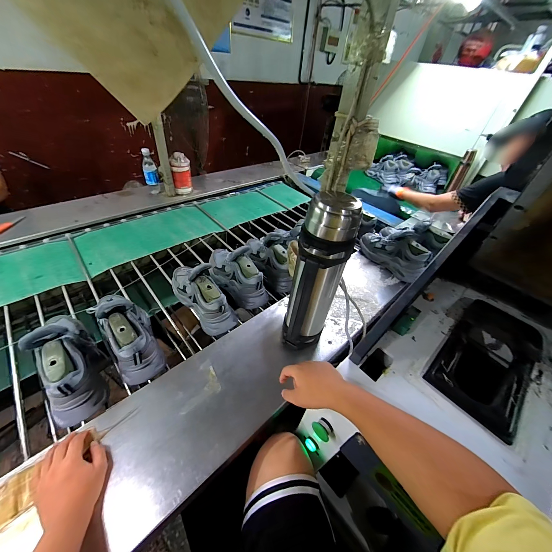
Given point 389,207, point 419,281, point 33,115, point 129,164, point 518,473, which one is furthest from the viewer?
point 129,164

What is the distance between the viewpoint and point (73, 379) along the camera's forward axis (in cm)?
47.4

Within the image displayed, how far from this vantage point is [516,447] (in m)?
0.397

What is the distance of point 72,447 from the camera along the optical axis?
1.408ft

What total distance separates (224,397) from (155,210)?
3.236ft

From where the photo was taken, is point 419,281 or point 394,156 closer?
point 419,281

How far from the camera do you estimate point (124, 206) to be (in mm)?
1154

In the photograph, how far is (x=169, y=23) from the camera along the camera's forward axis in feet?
0.606

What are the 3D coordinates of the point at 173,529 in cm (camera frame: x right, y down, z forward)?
(-37.4, 92.4, 87.2)

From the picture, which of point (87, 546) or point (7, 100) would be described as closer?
point (87, 546)

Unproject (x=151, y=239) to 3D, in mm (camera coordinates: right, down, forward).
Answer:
(-538, -159, 1027)

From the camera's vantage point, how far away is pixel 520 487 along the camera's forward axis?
0.362 metres

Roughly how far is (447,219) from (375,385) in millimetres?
1456

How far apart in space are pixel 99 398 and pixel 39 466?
0.132 metres

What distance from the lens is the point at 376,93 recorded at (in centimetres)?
174.9

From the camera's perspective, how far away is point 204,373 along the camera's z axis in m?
0.585

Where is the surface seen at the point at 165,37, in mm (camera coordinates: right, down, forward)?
(-88, -189, 189)

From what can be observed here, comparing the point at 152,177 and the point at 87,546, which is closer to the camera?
the point at 87,546

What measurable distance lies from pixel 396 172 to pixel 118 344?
187.1 centimetres

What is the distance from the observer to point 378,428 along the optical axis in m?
0.347

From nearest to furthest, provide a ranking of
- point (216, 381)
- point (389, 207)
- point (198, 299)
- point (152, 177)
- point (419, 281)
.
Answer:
1. point (419, 281)
2. point (216, 381)
3. point (198, 299)
4. point (152, 177)
5. point (389, 207)

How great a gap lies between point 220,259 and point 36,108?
202.6cm

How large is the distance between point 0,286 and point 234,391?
840mm
